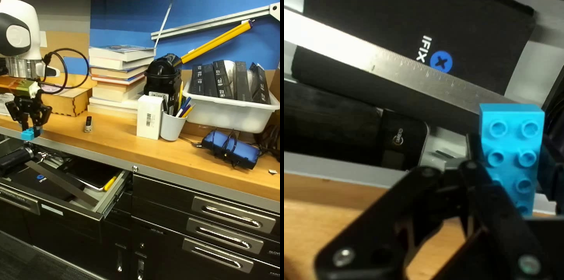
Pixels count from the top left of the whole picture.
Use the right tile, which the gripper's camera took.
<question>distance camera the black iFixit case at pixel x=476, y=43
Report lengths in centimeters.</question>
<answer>Maybe 27.7 centimeters.</answer>
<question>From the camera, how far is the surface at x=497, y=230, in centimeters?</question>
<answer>Close to 7.6 centimeters.</answer>
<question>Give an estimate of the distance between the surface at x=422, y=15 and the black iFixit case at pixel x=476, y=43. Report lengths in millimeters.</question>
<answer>Close to 58 millimeters.</answer>
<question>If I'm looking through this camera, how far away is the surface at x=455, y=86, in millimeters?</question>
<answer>Its depth is about 283 millimeters.</answer>
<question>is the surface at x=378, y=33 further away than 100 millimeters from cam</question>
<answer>yes</answer>
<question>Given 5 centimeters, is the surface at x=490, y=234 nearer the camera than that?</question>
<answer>no</answer>
